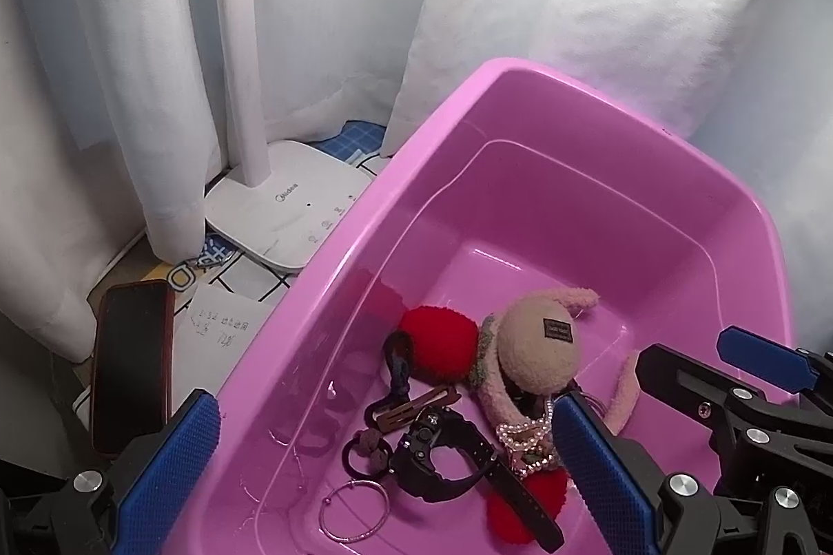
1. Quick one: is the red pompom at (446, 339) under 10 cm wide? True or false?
true
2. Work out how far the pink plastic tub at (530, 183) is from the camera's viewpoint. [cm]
32.8 cm
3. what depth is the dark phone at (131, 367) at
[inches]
11.8 in
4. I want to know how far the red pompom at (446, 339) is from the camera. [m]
0.308 m
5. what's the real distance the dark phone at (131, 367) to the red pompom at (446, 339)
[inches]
10.1 in
